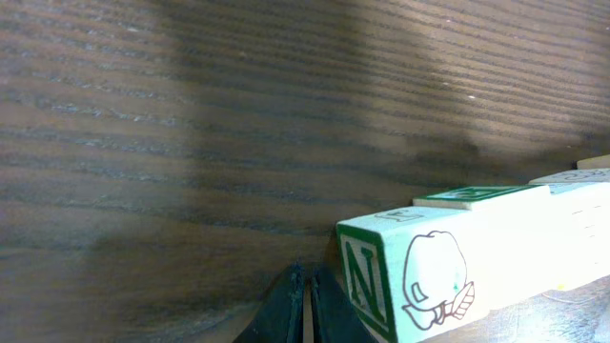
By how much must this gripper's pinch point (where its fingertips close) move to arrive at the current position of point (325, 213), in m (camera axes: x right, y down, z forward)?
(0.007, -0.020, 0.007)

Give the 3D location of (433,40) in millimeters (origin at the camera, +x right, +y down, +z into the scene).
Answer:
(49, -51, 119)

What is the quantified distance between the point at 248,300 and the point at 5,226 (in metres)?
0.064

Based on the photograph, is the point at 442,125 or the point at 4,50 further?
the point at 442,125

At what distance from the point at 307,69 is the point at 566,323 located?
0.154 meters

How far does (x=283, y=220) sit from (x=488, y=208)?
59mm

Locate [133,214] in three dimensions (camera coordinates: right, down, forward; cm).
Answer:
(-4.8, 1.2, 8.4)

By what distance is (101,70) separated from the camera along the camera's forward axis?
0.084 meters

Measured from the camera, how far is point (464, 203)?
0.288 ft

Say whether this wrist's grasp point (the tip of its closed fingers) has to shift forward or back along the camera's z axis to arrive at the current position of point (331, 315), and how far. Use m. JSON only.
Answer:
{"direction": "back", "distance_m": 0.032}

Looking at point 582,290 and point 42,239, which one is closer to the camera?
point 42,239

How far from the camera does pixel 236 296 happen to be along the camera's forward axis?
0.301 ft

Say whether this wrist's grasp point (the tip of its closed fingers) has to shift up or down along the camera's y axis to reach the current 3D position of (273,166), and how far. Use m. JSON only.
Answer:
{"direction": "up", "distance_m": 0.036}

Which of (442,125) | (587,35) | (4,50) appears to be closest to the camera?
(4,50)

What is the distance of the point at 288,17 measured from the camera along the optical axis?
0.101 m

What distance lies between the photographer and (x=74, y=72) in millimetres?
82

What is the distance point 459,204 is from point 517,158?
6.2 centimetres

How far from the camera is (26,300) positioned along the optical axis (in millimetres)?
76

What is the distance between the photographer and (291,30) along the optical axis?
101mm

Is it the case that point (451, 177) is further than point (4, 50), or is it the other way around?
point (451, 177)

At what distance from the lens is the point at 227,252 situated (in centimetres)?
9.2

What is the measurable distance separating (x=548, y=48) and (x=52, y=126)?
0.191 metres

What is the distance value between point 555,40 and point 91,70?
185 millimetres

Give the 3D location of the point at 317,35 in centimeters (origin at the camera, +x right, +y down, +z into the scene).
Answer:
(0.3, -4.6, 10.4)

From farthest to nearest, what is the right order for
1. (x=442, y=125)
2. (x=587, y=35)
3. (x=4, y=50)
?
(x=587, y=35) > (x=442, y=125) > (x=4, y=50)

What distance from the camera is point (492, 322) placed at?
0.396 ft

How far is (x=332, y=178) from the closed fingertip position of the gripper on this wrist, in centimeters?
3.4
